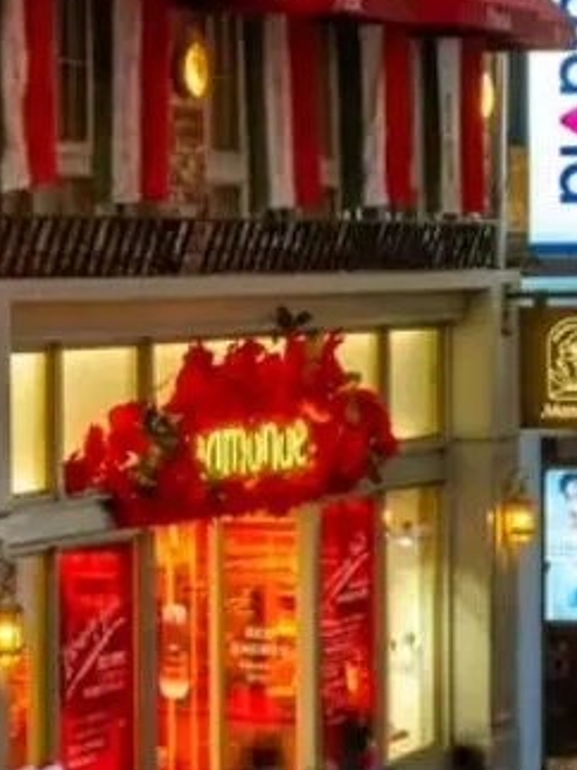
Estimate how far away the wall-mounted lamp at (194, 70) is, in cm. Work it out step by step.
Endpoints: (193, 29), (191, 102)
Actual span ~ 34.2 cm
Apparent span = sqrt((193 - 191)**2 + (102 - 29)**2) = 73 px
Focal length ~ 3140 px
Distance = focal length * actual span / apparent span = 3140 * 34.2 / 73 = 1471.1 cm
